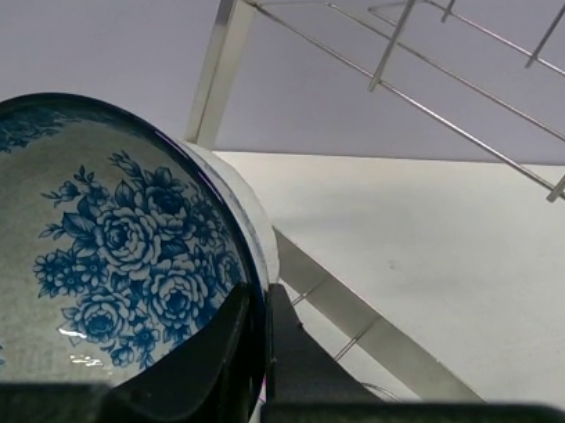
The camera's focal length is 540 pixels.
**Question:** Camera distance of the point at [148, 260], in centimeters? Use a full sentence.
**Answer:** The camera sees the point at [148, 260] at a depth of 16.8 centimeters.

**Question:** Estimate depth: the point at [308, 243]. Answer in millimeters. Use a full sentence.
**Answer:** The z-distance from the camera to the point at [308, 243] is 436 millimeters.

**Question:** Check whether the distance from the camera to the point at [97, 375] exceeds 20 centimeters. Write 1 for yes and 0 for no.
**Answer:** 0

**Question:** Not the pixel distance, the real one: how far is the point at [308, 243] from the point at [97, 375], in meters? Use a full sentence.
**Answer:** The actual distance between the point at [308, 243] and the point at [97, 375] is close to 0.279 meters.

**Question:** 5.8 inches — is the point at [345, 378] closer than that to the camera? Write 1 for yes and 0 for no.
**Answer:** 1

